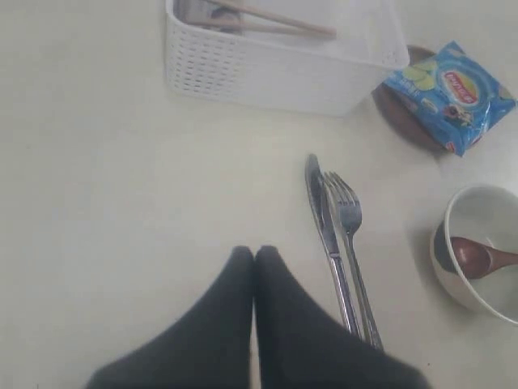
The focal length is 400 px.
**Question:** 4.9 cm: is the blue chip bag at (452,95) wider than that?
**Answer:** Yep.

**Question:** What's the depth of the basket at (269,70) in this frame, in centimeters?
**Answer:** 35.4 cm or so.

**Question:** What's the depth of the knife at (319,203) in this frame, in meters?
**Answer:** The depth is 0.371 m.

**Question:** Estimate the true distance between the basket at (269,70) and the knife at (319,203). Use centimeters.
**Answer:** I get 12.9 cm.

